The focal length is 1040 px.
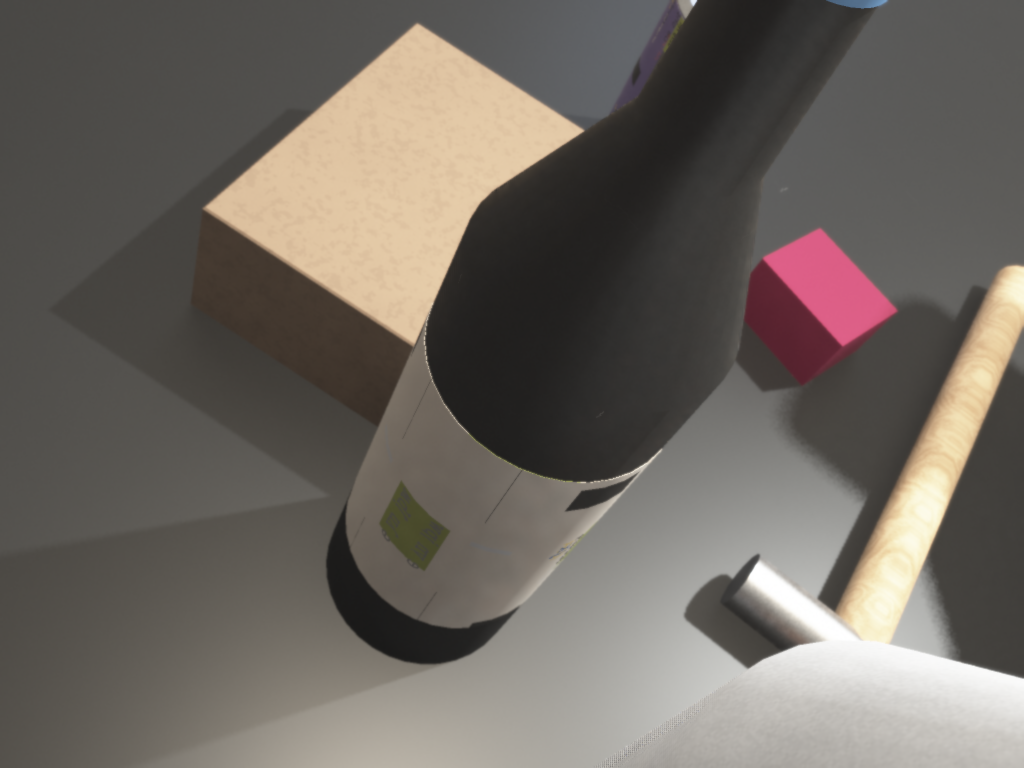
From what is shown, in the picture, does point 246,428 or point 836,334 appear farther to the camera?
point 836,334

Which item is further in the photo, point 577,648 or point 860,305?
point 860,305

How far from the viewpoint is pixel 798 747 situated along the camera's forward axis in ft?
0.454

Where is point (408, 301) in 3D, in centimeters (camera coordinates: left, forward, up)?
(4.0, 39.9, 3.2)

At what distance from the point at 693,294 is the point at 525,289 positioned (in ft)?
0.123

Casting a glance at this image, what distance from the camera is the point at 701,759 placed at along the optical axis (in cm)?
14.7

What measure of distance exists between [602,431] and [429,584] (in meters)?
0.109

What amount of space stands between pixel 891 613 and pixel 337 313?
26.3 cm

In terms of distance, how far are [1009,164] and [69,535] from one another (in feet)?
2.089

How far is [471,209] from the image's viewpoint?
17.16 inches

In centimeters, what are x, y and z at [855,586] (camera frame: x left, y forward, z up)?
(-14.9, 45.1, -8.8)

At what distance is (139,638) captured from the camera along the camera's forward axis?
1.184 feet

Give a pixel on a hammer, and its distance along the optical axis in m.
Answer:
(905, 505), 0.480 m

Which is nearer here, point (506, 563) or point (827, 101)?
point (506, 563)

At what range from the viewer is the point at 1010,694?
0.131m

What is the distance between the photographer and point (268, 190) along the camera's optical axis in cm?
40.6

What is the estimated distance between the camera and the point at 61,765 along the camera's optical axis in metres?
0.332

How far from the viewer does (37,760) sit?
33.1cm
